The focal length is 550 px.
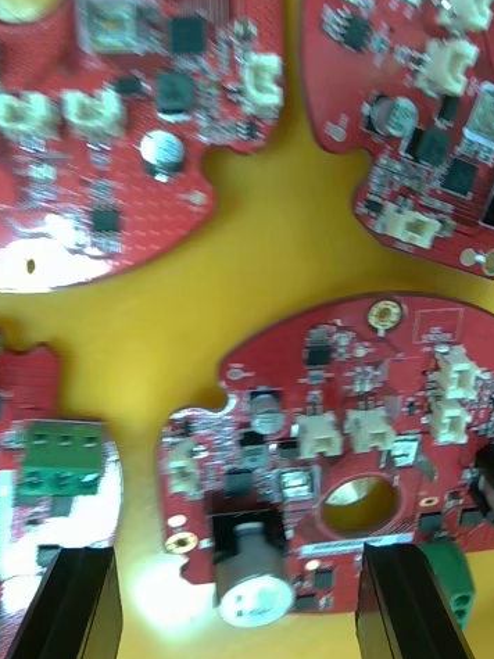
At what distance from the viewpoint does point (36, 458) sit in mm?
105

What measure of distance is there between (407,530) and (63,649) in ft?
0.280

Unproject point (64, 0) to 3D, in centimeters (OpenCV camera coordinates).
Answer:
(-3.1, -5.5, 8.8)

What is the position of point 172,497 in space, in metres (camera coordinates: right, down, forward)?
(-0.016, 0.036, 0.120)

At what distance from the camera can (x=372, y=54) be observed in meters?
0.092

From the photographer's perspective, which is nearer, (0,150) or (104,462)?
(0,150)

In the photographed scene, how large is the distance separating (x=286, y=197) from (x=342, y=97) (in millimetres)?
23

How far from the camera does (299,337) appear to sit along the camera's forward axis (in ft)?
0.350

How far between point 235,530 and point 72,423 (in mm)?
42

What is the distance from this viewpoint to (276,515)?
0.125 meters

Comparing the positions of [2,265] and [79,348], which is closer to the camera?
[2,265]

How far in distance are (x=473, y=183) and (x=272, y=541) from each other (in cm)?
8.5

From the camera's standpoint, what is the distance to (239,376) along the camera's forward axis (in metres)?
0.108

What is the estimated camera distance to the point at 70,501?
122 millimetres

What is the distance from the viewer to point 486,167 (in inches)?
4.16

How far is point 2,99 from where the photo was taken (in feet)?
0.275

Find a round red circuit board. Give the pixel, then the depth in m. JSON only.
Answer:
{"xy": [354, 458], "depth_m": 0.121}

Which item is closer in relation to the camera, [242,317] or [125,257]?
[125,257]
